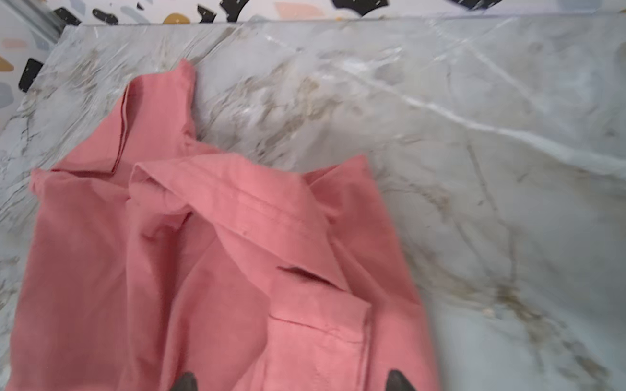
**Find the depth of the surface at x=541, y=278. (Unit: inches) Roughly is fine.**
8 in

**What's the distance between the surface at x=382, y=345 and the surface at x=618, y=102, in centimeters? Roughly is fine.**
21 cm

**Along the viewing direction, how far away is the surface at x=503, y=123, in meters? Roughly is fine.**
0.23 m

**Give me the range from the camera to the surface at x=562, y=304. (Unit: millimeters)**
186 mm

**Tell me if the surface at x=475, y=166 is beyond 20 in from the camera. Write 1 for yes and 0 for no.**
0

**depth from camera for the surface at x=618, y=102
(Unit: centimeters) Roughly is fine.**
22 cm

